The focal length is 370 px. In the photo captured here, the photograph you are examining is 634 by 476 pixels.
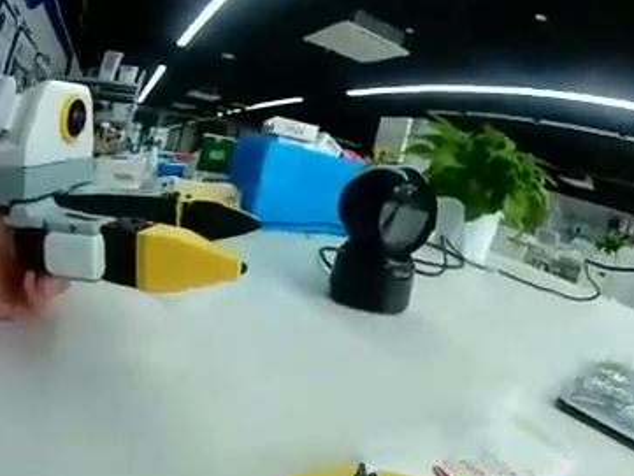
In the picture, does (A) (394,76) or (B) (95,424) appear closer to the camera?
(B) (95,424)

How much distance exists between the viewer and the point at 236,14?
12.840ft

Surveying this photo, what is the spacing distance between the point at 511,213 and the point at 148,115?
666.2 centimetres

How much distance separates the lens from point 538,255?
355.6 centimetres

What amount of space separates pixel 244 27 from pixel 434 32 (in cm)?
238.4

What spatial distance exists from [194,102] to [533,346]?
683.3cm

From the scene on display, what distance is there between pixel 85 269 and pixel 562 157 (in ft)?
18.780

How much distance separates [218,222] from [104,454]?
0.149m

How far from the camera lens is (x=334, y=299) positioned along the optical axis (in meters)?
0.349

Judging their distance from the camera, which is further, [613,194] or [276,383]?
[613,194]

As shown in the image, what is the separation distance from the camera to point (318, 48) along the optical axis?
448.1 cm

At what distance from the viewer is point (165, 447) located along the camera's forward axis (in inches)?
5.03

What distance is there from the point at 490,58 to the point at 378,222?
160.17 inches

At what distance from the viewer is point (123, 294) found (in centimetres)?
27.4

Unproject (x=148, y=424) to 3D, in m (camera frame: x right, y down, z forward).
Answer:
(-0.079, 0.078, 0.140)

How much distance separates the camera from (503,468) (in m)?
0.134

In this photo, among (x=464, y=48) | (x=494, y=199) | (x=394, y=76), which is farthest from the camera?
(x=394, y=76)

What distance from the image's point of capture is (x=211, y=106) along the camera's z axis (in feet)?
20.399

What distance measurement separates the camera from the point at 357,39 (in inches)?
148.13

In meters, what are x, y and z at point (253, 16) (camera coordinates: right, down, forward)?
(-0.875, -2.689, 3.920)

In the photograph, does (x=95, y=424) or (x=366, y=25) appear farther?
(x=366, y=25)

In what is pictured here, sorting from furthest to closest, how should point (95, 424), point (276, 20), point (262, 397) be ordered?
point (276, 20), point (262, 397), point (95, 424)

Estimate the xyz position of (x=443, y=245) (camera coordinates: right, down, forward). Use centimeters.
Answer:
(29.8, 1.3, 84.8)
